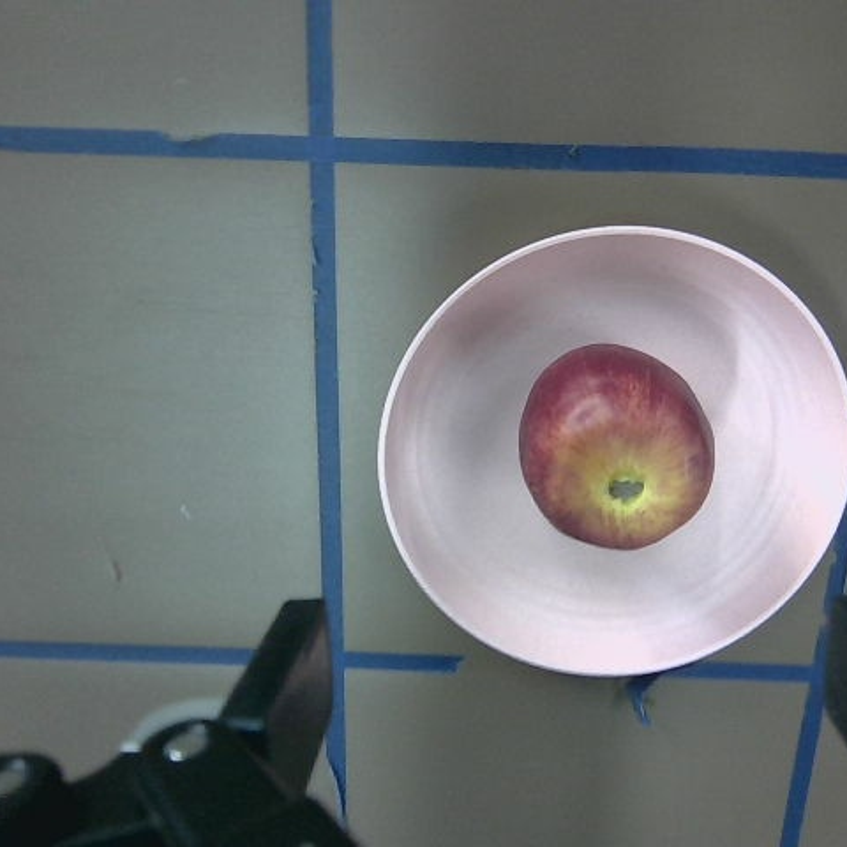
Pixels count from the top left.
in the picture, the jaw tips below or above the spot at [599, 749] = above
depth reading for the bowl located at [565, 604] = 14.9 inches
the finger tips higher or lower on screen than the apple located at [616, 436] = lower
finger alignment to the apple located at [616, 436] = right 0.8 inches; up 0.3 inches
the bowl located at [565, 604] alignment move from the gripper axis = right 0.3 inches; down 3.5 inches
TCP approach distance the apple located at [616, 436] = 5.1 inches
